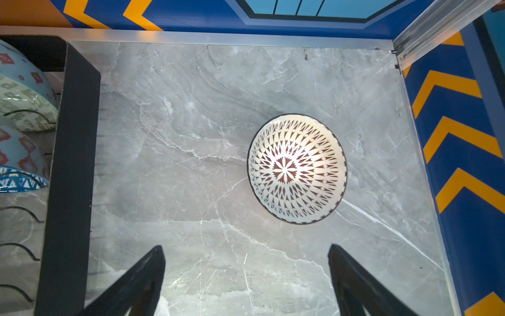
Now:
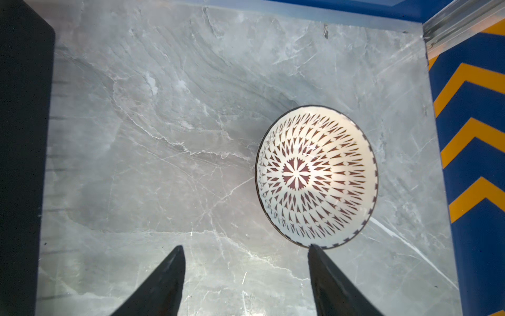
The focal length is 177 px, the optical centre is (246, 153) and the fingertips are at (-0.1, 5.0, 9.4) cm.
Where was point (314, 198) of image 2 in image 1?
[301, 189]
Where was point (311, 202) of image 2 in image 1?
[298, 192]
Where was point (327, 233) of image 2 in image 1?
[308, 213]
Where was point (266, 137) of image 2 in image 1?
[255, 140]
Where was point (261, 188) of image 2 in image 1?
[253, 180]
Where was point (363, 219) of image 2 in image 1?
[336, 200]
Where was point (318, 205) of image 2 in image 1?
[303, 194]
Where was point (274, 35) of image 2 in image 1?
[263, 61]
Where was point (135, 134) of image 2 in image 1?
[156, 145]
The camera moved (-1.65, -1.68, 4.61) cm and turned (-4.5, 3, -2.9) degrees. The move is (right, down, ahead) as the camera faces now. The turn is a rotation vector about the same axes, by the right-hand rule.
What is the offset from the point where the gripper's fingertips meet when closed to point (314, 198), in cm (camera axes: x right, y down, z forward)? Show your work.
Match in image 1: (301, 189)
Lens distortion: small
Corrected for the turn = (301, 189) rotated by (4.5, -3, 2.9) degrees = (289, 177)
Parallax in x = 289 − 314 = -25 px
Pixels from centre = 289 − 246 = 43 px
Depth = (focal length × move right − pixels from centre × move ahead) / parallax = (177 × (-1.65) − 43 × 4.61) / (-25) = (-292.05 − 198.23) / (-25) = -490.28 / (-25) = 19.6 cm
Right of the camera ≈ 7.6 cm
Down from the camera ≈ 4.7 cm
From the fingertips = (right, down, depth) − fingertips = (7.6, 4.7, 19.6) − (-0.1, 5.0, 9.4) = (7.7, -0.3, 10.2) cm
Would closing now pinch that exact spot? no
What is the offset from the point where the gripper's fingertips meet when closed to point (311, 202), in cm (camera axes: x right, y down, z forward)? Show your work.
Match in image 1: (298, 192)
Lens distortion: small
Corrected for the turn = (298, 192) rotated by (4.5, -3, 2.9) degrees = (286, 179)
Parallax in x = 286 − 311 = -25 px
Pixels from centre = 286 − 246 = 40 px
Depth = (focal length × move right − pixels from centre × move ahead) / parallax = (177 × (-1.65) − 40 × 4.61) / (-25) = (-292.05 − 184.4) / (-25) = -476.45 / (-25) = 19.1 cm
Right of the camera ≈ 7.0 cm
Down from the camera ≈ 4.9 cm
From the fingertips = (right, down, depth) − fingertips = (7.0, 4.9, 19.1) − (-0.1, 5.0, 9.4) = (7.1, -0.1, 9.7) cm
Would closing now pinch that exact spot? no
